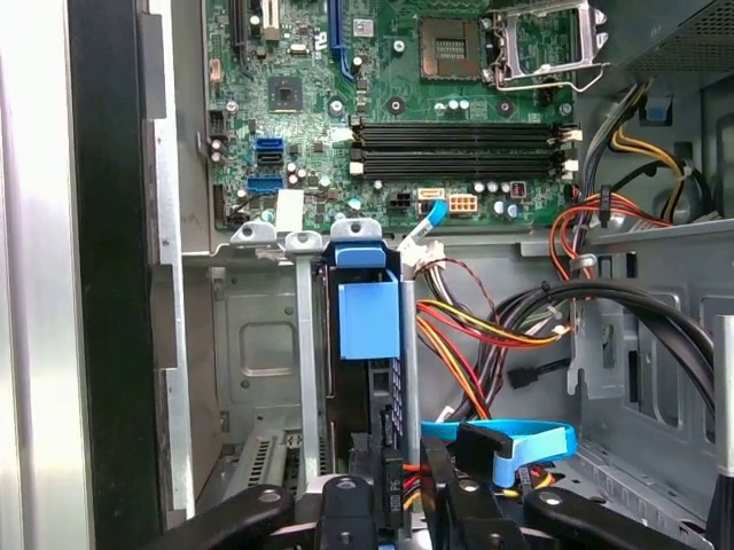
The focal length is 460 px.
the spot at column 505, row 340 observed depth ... 24.6cm
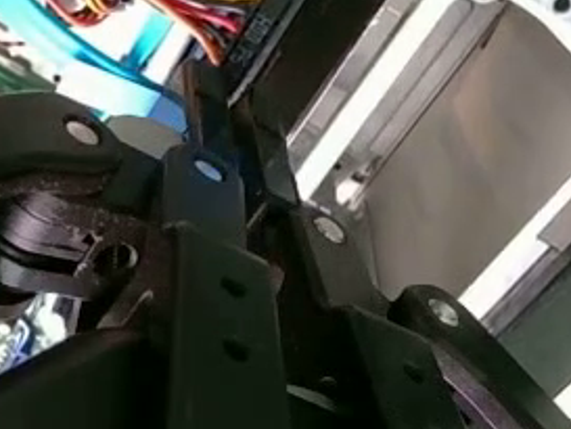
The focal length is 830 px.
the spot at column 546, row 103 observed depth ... 23.0cm
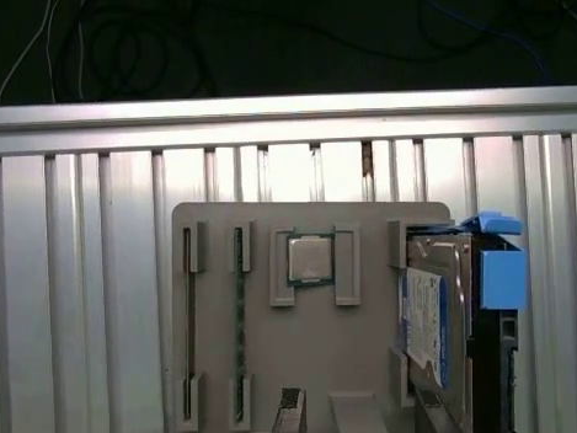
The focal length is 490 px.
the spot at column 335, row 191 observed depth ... 37.3cm
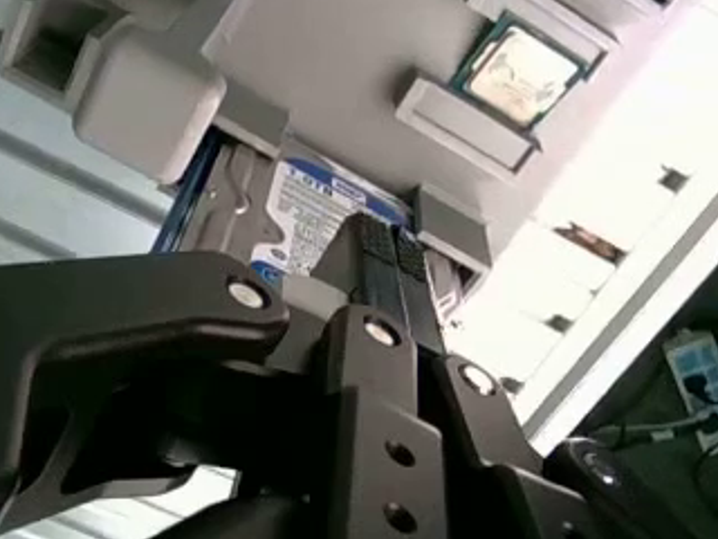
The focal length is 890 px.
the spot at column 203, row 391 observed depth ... 10.8cm
